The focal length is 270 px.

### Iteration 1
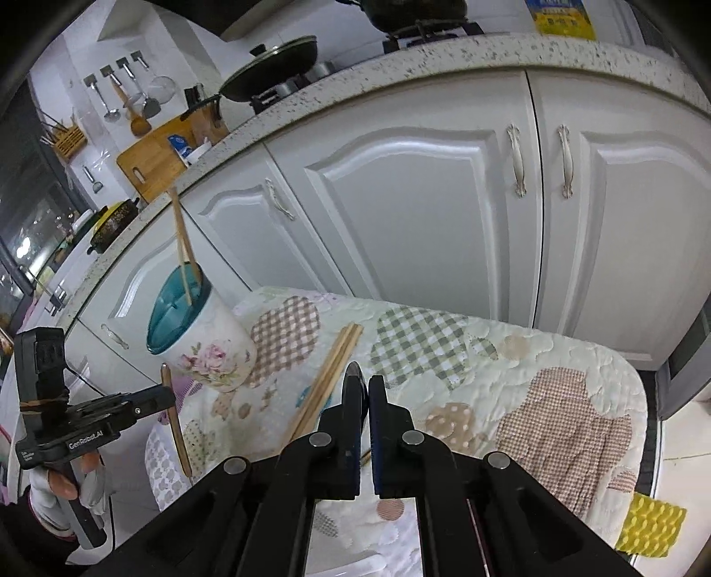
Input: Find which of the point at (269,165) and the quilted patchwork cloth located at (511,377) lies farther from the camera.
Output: The point at (269,165)

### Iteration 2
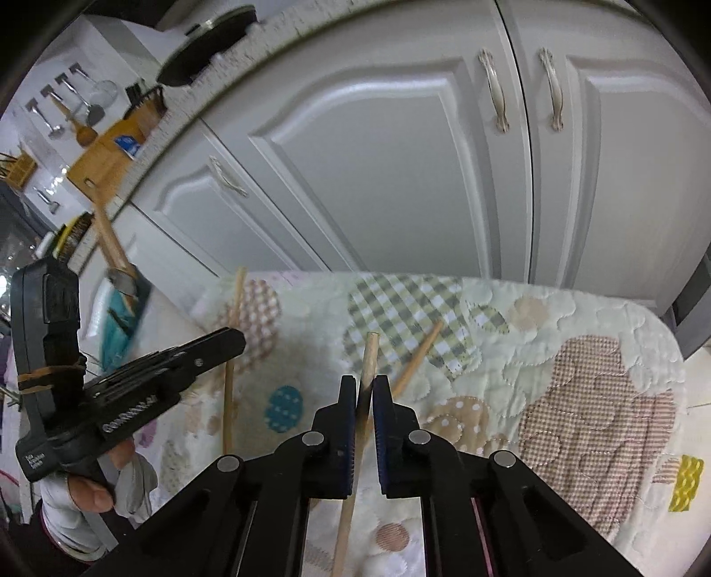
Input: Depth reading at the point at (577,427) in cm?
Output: 11.3 cm
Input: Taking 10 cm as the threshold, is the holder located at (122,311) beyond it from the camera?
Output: Yep

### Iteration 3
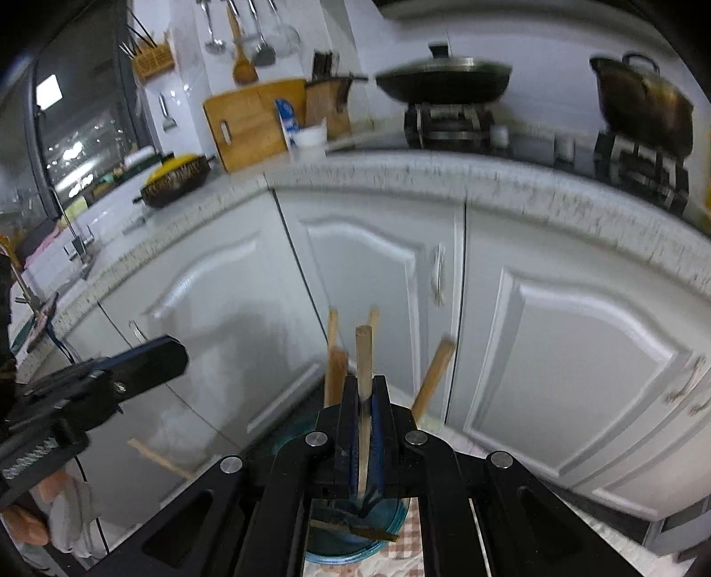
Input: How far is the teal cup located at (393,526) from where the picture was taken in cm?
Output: 14.7 cm
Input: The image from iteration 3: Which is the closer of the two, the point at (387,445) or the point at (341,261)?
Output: The point at (387,445)

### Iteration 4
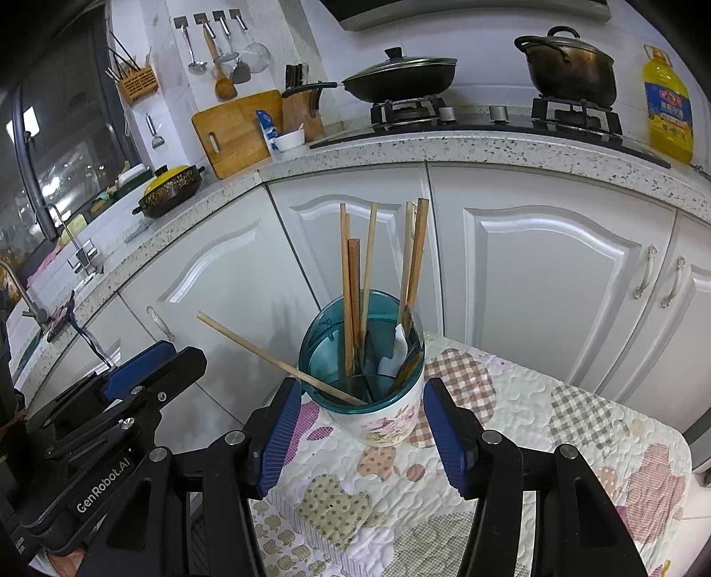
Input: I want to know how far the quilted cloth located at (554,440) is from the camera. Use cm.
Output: 22.8 cm
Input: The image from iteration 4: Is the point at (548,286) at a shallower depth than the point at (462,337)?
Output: Yep
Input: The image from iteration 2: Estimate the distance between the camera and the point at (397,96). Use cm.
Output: 24.5 cm
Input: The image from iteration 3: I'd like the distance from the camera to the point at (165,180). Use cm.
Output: 57.7 cm
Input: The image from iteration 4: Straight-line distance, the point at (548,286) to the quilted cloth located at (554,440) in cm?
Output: 29.2 cm
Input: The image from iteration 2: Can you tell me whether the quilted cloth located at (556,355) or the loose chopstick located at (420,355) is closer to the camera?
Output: The quilted cloth
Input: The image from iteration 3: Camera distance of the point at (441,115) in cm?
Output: 47.4 cm
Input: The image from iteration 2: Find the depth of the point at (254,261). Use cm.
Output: 69.7 cm
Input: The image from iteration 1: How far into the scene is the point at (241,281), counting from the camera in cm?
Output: 91.0 cm
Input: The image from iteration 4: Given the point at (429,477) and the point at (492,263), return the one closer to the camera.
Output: The point at (429,477)
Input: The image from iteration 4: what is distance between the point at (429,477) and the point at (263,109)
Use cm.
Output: 117.5 cm
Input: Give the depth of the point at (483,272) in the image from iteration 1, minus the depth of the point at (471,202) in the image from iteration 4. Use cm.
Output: 7.0 cm
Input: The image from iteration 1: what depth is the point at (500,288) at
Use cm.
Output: 48.0 cm
